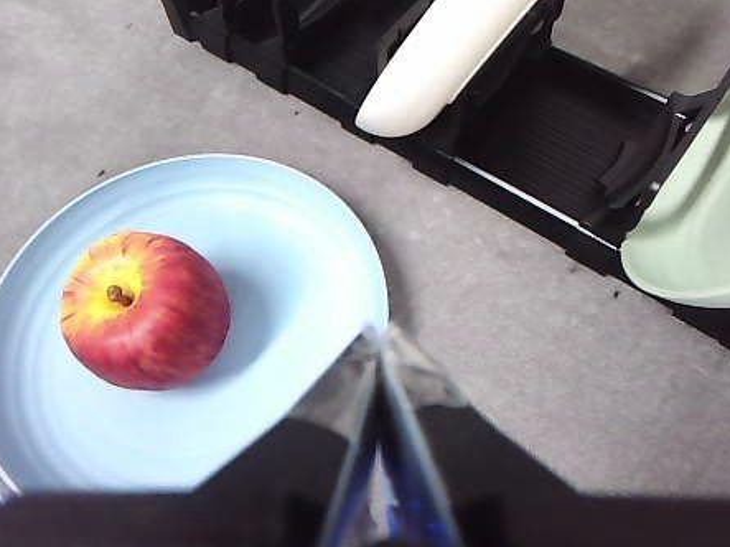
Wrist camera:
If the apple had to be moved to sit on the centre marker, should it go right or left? Right.
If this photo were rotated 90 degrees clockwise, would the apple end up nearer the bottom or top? Top.
